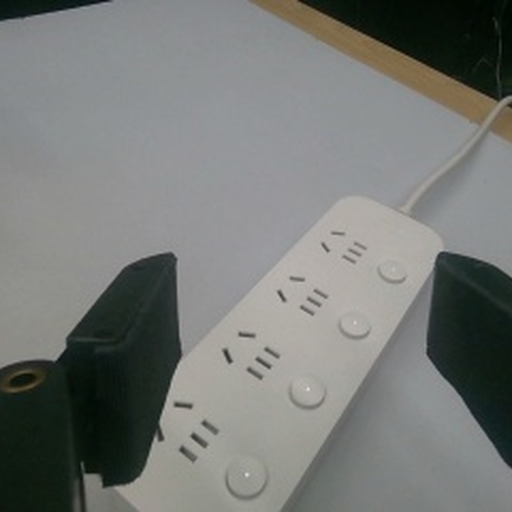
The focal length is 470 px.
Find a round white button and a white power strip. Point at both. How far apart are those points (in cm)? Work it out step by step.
Round white button: pixel (248, 474), depth ≈ 16.7 cm
White power strip: pixel (269, 378), depth ≈ 19.5 cm
Offset in the image plane ≈ 2.9 cm
Depth offset = 19.5 - 16.7 = 2.8 cm
Straight-line distance = sqrt(offset in the image plane^2 + depth offset^2) = sqrt(2.9^2 + 2.8^2) = 4.0 cm
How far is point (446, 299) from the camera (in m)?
0.094
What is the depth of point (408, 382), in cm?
23.2
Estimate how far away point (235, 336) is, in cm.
20.8
